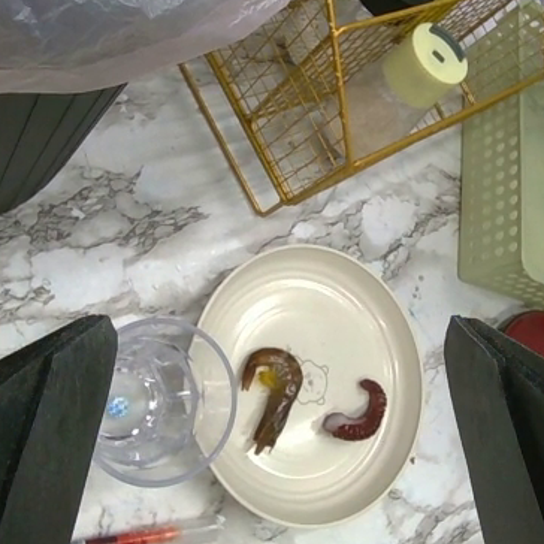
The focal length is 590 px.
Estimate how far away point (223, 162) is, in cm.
45.3
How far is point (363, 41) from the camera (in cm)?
37.3
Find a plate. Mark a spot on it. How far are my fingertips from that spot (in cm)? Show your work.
Where the fingertips would meet: pixel (278, 331), depth ≈ 14.9 cm
Plate: pixel (305, 301), depth ≈ 45.8 cm
Forward = object depth - fingertip depth = 45.8 - 14.9 = 30.9 cm
Right of the fingertips ≈ 0.7 cm
Down from the fingertips ≈ 1.6 cm
Distance = √(forward² + right² + down²) = √(30.9² + 0.7² + 1.6²) = 30.9 cm
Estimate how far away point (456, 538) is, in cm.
48.7
